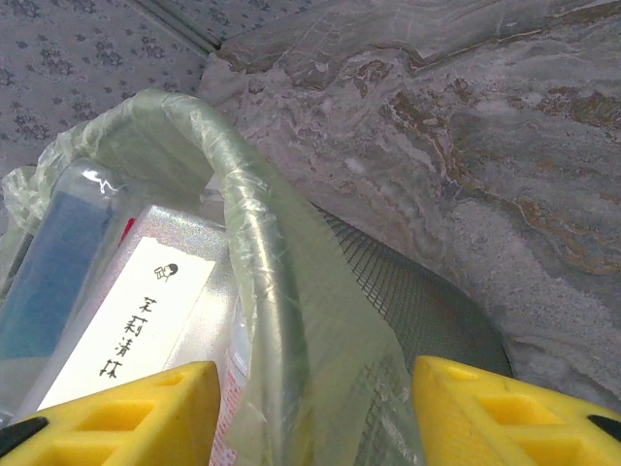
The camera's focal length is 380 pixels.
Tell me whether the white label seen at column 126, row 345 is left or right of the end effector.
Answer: left
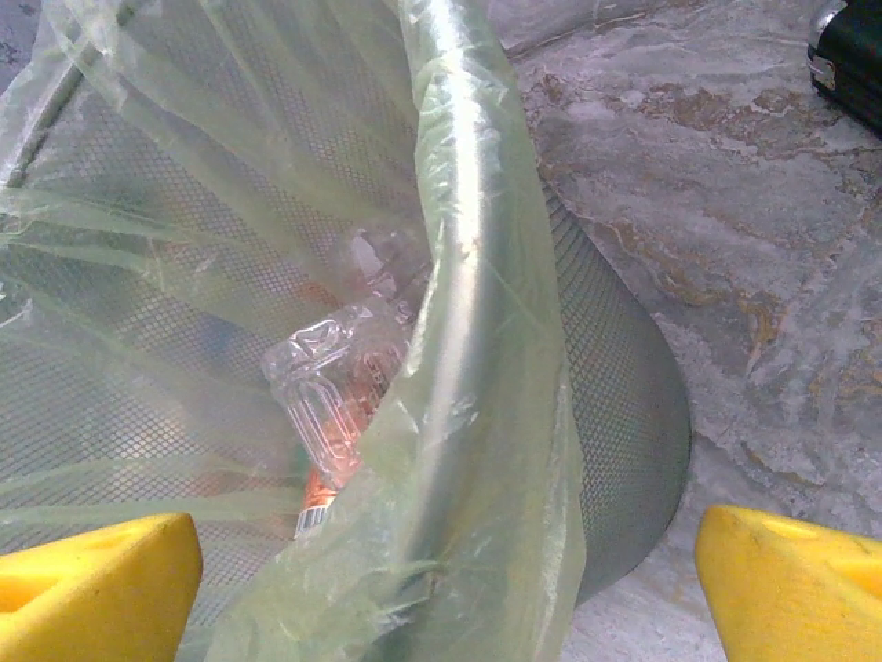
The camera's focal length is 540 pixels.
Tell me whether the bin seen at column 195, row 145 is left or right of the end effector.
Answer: left
